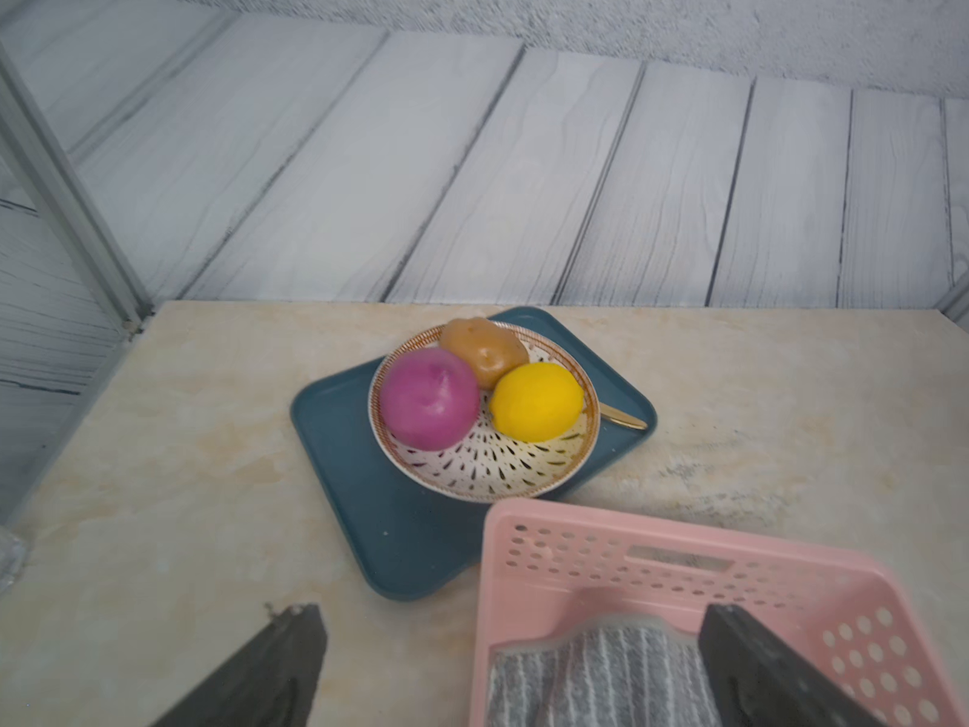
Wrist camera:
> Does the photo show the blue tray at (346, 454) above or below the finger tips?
Above.
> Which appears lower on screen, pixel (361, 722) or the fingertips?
Pixel (361, 722).
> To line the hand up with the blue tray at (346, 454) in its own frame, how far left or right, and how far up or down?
Left: 5.0 in, down: 5.0 in.
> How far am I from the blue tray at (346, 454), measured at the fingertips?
11.1 in.
